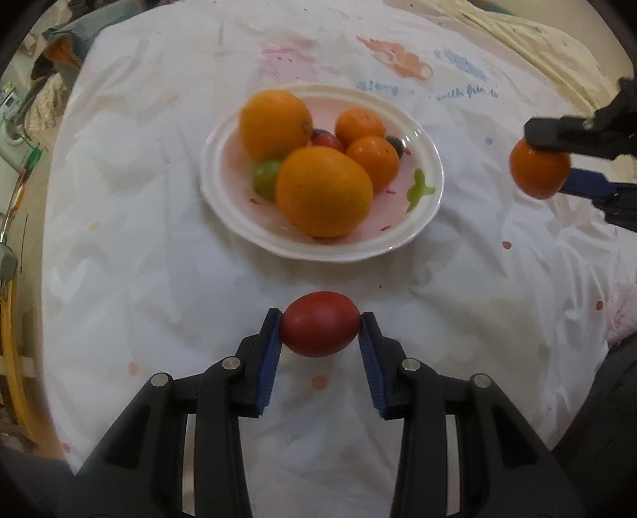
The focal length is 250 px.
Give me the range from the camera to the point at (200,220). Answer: 15.7 centimeters
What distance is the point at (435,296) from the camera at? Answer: 15.9 centimeters
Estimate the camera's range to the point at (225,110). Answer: 20.3 centimeters
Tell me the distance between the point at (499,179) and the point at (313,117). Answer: 21.2 centimeters
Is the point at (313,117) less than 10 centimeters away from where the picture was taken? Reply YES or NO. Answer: NO
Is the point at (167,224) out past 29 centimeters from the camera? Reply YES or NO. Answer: NO
